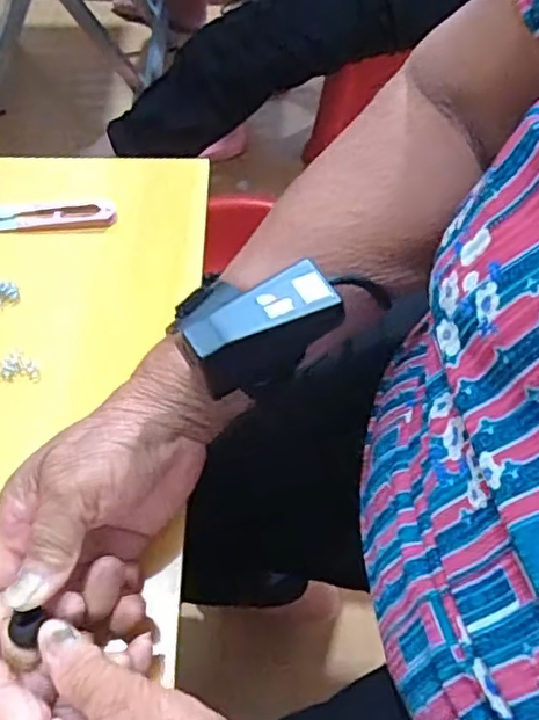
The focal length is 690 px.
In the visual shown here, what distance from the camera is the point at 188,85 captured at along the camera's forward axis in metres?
0.916

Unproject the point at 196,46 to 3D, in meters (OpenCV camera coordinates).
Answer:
(-0.103, -0.427, 0.918)

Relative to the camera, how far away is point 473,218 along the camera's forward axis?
0.247 metres

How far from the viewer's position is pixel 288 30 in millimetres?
893

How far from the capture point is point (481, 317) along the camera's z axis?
0.238 m

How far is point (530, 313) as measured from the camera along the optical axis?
0.221 m

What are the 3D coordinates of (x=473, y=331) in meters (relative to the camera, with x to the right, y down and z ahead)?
(0.069, -0.010, 0.244)

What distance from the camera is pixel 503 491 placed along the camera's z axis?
0.236m

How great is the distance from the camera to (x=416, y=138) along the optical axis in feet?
1.056

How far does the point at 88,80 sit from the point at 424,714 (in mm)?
1327

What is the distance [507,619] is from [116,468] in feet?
0.535

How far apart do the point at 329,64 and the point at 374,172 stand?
71.5 centimetres

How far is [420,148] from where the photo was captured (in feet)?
1.052

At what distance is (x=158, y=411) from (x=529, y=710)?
0.182 m

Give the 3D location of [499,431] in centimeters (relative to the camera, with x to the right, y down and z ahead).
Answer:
(7.6, 2.4, 24.1)

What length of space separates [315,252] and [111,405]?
11.9cm

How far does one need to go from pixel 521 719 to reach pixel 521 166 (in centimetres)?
18.6

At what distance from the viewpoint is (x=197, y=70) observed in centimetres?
90.3
